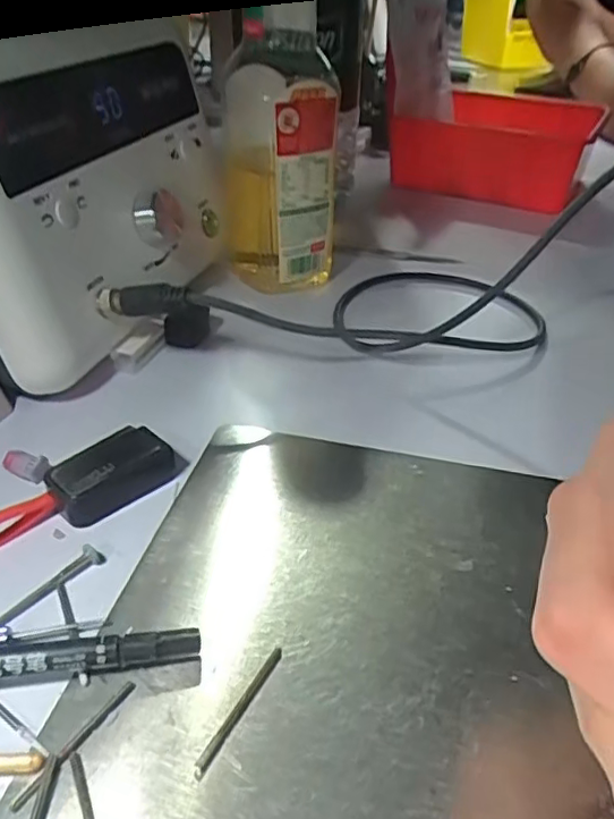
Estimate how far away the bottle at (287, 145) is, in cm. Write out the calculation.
Edges: (284, 30), (273, 293)
Physical size ≈ 16.9 cm
Size in the image = sqrt((284 - 273)^2 + (293 - 30)^2) = 263 px
Focal length ≈ 650 px
Depth = focal length * physical size / size in the image = 650 * 16.9 / 263 = 41.8 cm
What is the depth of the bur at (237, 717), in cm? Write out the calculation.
Edges: (280, 647), (194, 777)
Physical size ≈ 4.7 cm
Size in the image = sqrt((280 - 194)^2 + (777 - 647)^2) = 156 px
Depth = focal length * physical size / size in the image = 650 * 4.7 / 156 = 19.6 cm
